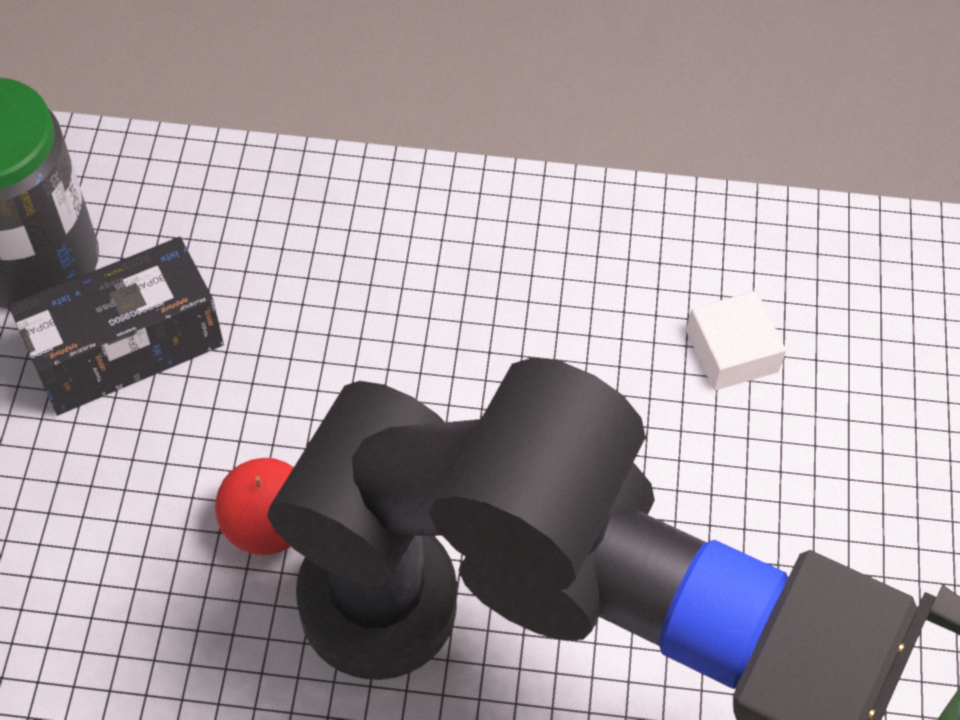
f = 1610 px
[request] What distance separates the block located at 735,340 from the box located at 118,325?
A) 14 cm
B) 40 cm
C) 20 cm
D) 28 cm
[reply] B
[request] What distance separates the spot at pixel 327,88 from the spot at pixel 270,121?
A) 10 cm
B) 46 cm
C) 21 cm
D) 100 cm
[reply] A
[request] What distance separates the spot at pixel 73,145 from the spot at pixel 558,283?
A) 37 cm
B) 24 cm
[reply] A
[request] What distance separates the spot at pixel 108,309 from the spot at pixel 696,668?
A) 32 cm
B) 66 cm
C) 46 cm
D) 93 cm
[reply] C
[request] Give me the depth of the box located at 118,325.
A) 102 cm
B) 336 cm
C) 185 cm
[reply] A
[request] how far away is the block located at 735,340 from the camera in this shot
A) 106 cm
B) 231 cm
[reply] A
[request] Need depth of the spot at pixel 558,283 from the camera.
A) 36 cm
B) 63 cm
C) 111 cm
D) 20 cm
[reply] C
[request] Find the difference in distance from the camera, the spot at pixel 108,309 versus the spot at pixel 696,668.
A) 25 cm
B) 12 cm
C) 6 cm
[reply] A
